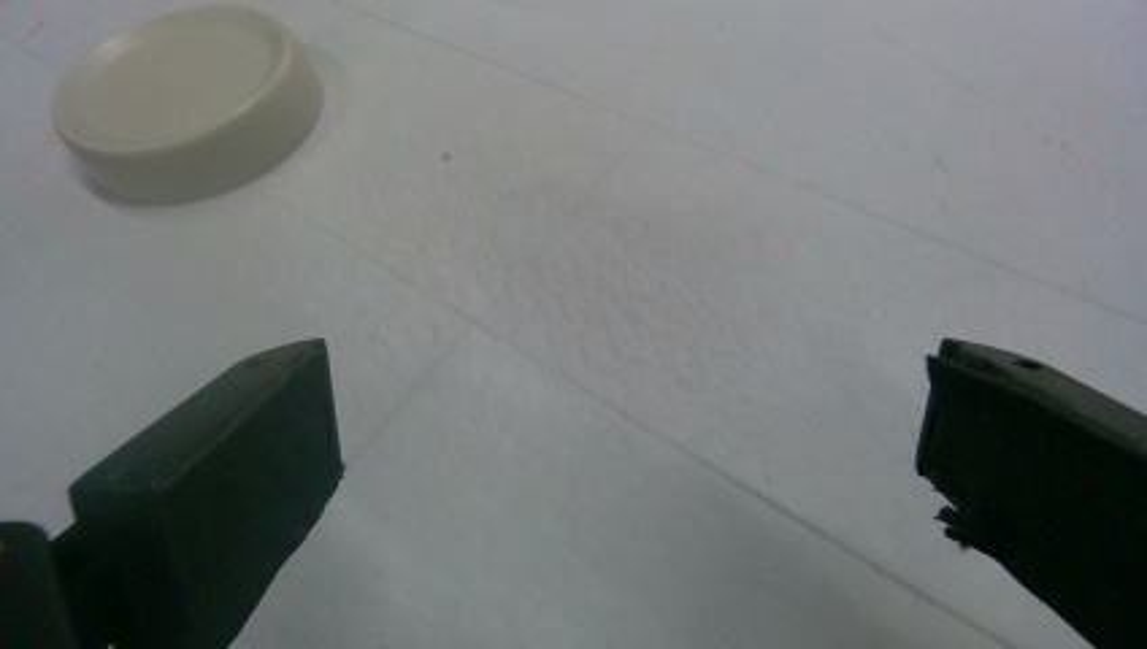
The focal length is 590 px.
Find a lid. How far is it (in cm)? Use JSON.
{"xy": [190, 98], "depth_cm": 19.3}
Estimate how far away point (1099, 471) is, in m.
0.063
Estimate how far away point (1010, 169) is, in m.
0.181
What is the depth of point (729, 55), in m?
0.215
